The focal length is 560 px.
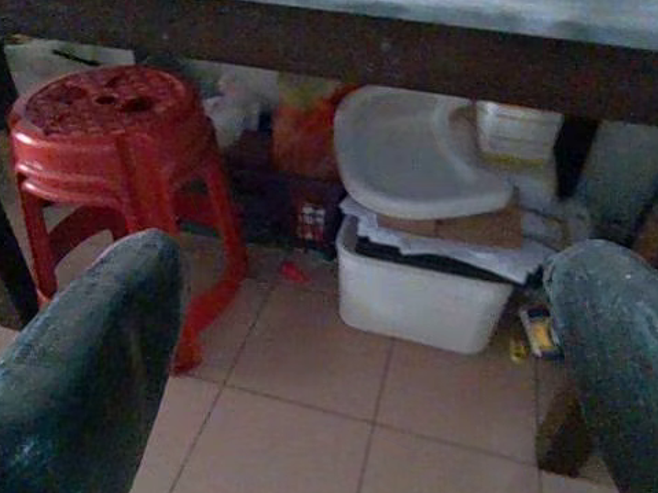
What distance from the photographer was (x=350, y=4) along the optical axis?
483 mm

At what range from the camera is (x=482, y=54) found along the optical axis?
49.4cm

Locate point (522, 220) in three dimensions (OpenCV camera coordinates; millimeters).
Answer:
(342, -47, 986)

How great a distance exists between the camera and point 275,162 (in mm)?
1195

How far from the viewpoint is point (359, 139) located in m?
1.102

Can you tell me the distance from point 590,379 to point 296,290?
111.2 centimetres

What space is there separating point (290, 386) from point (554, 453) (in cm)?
44.5

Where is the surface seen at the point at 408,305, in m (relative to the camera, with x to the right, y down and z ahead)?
(0.145, 0.107, 1.018)

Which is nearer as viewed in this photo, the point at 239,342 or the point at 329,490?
the point at 329,490

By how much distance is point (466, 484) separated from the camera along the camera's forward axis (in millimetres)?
889

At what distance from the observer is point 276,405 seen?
3.208 feet

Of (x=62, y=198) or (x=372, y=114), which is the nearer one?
(x=62, y=198)

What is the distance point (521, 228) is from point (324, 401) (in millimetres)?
456

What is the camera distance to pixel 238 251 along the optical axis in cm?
110.7

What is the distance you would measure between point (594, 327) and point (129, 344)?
68mm

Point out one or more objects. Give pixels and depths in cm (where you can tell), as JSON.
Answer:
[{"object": "white bin", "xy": [418, 291], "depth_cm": 98.5}, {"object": "white basin", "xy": [412, 154]}]

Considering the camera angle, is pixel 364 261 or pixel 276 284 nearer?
pixel 364 261

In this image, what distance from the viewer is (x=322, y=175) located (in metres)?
1.182
